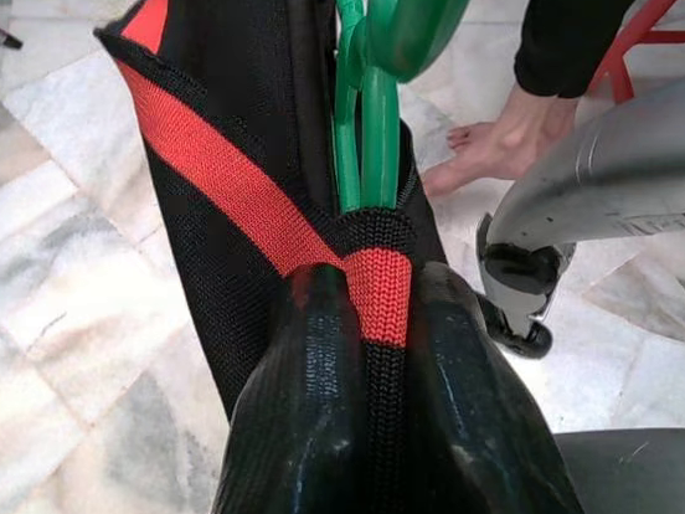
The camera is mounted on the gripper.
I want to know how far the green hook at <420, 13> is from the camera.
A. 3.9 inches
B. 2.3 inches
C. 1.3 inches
B. 2.3 inches
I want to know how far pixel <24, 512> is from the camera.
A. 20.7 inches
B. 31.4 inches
B. 31.4 inches
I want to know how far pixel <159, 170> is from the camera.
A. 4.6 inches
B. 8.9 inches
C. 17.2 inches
A. 4.6 inches
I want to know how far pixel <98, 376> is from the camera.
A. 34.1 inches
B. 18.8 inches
A. 34.1 inches
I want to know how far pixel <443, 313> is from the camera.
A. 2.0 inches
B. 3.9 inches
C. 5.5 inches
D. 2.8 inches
D. 2.8 inches
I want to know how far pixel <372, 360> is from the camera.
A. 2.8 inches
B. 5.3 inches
A. 2.8 inches
